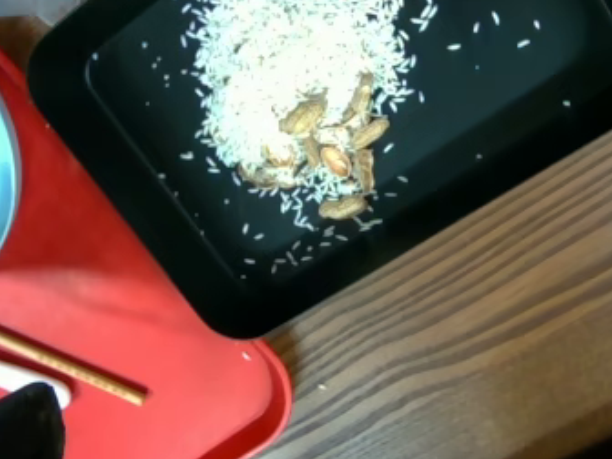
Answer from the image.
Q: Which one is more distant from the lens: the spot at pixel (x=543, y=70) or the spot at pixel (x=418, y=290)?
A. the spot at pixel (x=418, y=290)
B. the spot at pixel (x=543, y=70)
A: A
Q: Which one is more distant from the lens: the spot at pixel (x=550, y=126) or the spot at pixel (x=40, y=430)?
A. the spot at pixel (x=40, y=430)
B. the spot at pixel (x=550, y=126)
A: B
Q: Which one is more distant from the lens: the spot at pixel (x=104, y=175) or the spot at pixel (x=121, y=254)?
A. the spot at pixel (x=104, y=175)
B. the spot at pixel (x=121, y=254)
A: B
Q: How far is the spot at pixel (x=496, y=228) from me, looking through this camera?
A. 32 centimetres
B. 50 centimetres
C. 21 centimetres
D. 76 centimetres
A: A
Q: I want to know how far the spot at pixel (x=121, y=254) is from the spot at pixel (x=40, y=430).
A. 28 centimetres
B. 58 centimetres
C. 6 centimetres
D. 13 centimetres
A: A
